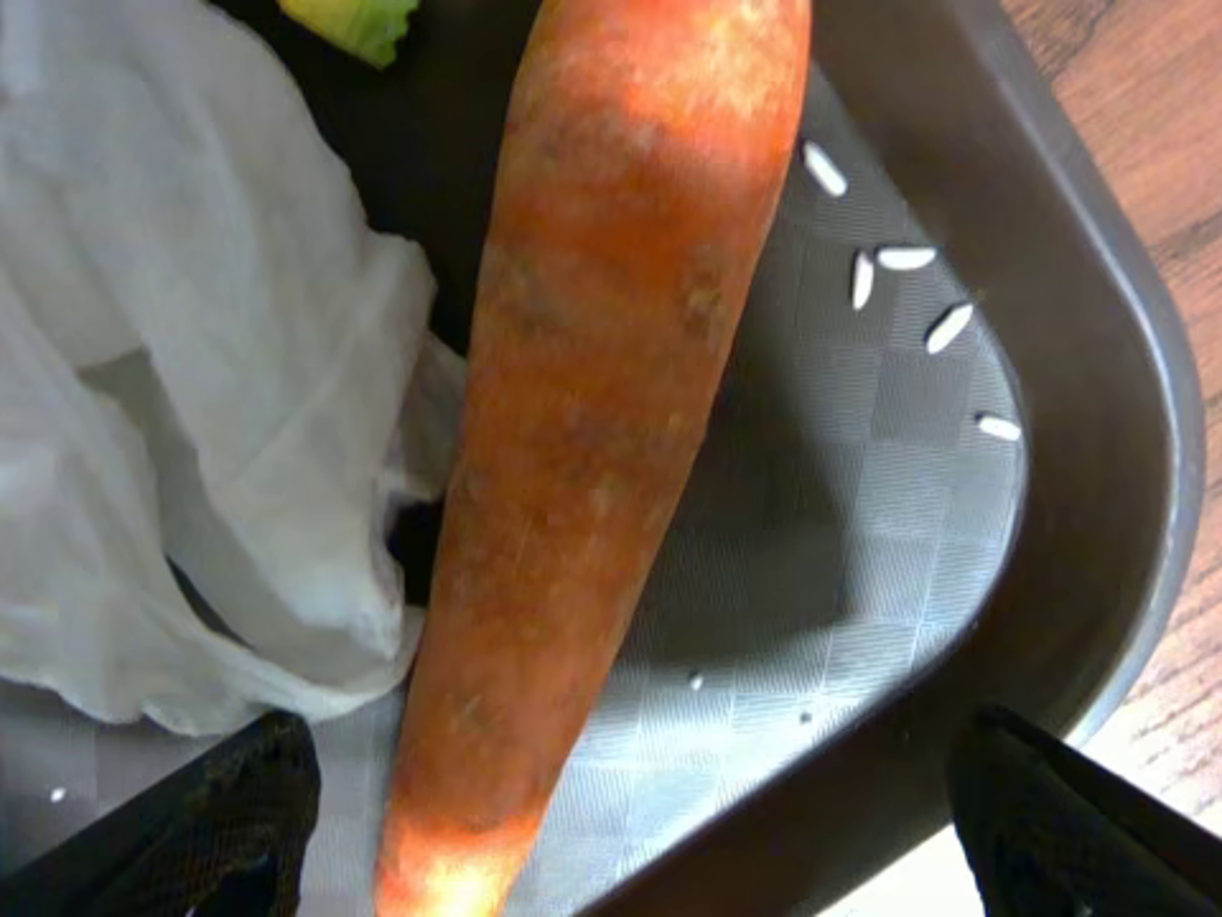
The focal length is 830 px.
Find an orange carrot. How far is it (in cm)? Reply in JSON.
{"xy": [607, 436], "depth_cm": 8.2}
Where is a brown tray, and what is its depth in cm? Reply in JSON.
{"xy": [1088, 383], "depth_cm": 10.3}
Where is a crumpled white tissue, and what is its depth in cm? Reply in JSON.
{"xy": [70, 436], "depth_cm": 8.1}
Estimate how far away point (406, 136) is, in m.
0.098
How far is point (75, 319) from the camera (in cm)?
7.9
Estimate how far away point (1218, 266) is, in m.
0.110
